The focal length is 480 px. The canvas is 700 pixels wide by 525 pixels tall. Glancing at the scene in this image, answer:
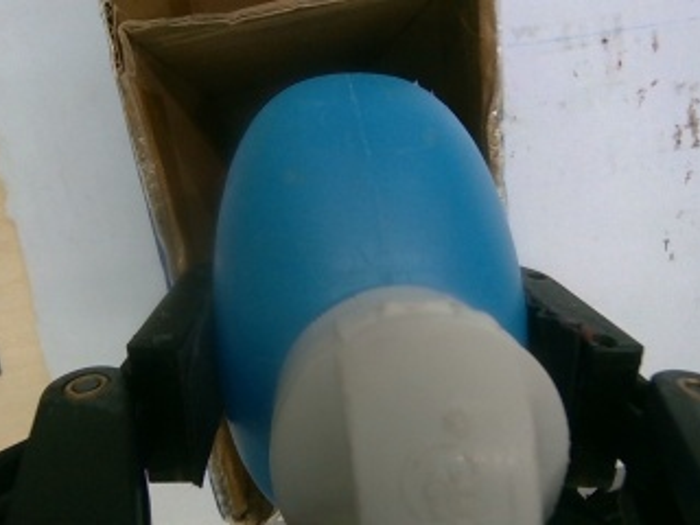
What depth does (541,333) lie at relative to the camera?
0.088 meters

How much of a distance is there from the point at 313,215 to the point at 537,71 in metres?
0.276

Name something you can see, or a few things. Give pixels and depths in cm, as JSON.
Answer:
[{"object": "blue bottle", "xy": [359, 230], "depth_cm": 7.5}]

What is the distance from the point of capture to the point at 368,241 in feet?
0.244

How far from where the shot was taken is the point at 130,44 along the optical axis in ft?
0.378

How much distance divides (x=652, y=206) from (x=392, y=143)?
312mm

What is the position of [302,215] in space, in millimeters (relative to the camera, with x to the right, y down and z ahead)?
(-8, -8, 77)

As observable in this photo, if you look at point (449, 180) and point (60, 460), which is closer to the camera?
point (60, 460)

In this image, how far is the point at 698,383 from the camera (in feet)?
0.232

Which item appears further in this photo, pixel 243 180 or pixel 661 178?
pixel 661 178

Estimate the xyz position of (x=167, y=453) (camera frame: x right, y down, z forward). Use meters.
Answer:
(-0.029, 0.030, 0.073)

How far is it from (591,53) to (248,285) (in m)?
0.307

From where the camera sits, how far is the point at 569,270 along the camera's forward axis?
13.16 inches

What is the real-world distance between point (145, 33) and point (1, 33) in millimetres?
218

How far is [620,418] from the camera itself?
3.05 inches

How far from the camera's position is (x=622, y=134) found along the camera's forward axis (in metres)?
0.315

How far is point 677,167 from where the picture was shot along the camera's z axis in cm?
32.4

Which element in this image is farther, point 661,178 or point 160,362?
point 661,178
